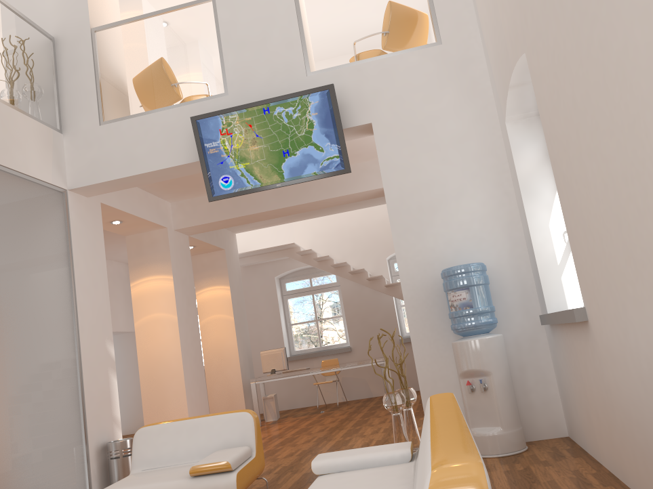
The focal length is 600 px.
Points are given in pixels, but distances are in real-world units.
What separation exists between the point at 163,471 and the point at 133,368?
8586 mm

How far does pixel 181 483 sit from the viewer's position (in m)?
3.68

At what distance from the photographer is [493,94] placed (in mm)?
5411

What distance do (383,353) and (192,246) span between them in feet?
17.1

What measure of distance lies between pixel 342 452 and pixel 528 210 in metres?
2.66

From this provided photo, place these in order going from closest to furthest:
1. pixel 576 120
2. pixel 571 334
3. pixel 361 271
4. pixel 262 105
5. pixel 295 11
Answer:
pixel 576 120 < pixel 571 334 < pixel 262 105 < pixel 295 11 < pixel 361 271

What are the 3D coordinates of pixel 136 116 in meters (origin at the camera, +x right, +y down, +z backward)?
(-1.92, -1.30, -6.10)

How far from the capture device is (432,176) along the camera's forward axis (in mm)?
5413

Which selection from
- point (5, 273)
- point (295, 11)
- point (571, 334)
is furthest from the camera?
point (295, 11)

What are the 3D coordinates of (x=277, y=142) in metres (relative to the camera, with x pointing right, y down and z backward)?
(-0.45, -0.95, -5.57)

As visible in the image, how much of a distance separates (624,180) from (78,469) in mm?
5176

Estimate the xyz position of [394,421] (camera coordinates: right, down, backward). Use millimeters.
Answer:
(586, 1530, -5193)

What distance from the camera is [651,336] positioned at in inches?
96.6

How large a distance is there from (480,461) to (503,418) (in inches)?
131

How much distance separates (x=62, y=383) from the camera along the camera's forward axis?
216 inches

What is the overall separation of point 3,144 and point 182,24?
213 cm

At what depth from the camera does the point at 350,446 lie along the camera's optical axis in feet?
20.1

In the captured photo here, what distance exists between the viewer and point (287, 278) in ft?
41.1

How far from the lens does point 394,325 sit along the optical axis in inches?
457

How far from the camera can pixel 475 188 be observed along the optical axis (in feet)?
17.5

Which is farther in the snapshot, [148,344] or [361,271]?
[361,271]

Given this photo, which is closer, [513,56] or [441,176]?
[513,56]

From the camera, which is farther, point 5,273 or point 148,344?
point 148,344
